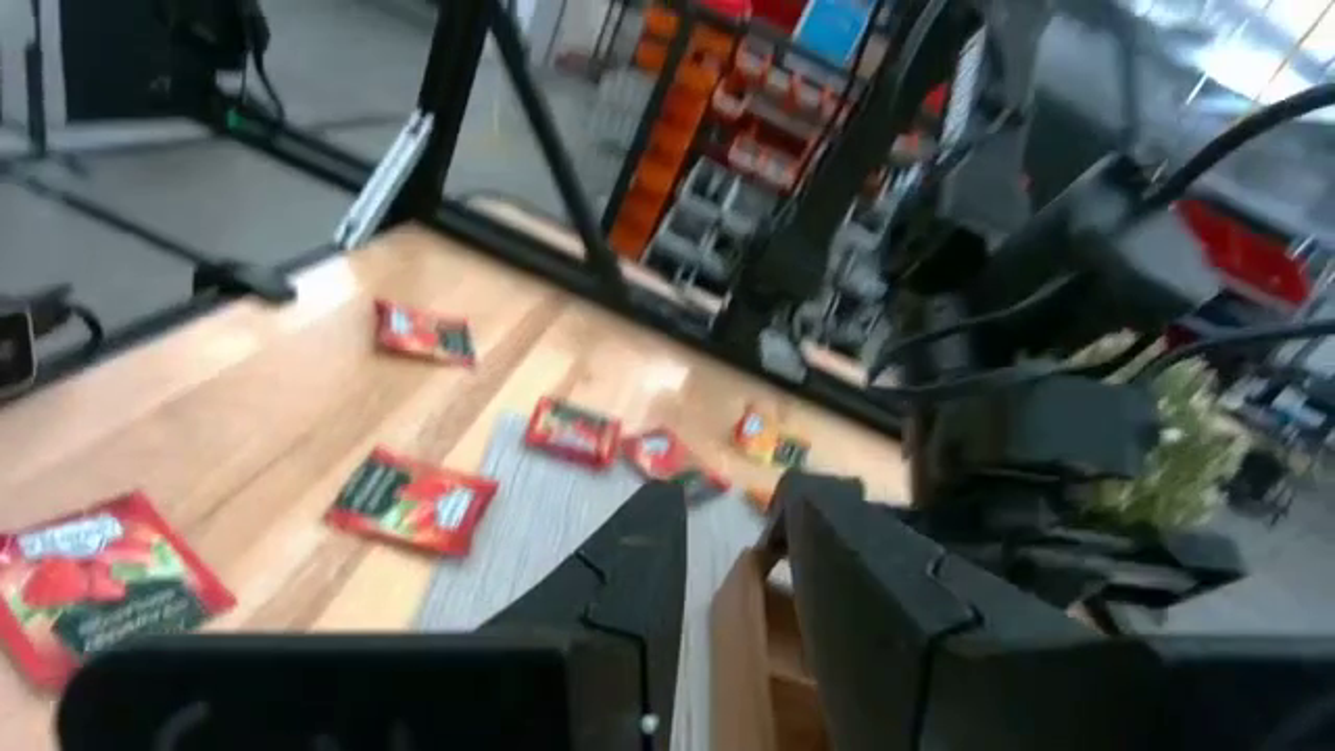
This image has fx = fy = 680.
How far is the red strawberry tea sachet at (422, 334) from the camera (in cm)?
49.6
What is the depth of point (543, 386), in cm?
53.1
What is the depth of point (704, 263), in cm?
233.7
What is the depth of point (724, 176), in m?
2.27
